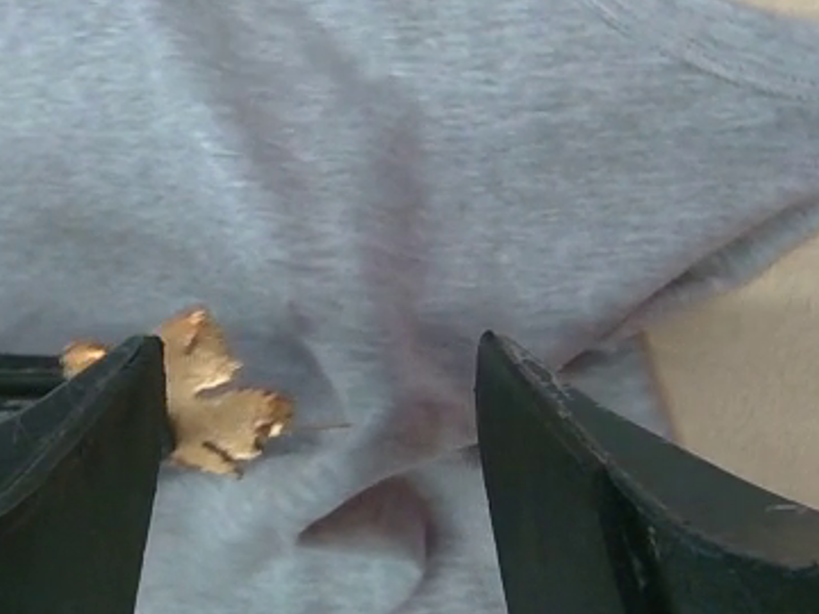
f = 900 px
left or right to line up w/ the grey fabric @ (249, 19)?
left
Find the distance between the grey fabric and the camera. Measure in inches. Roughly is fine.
9 in
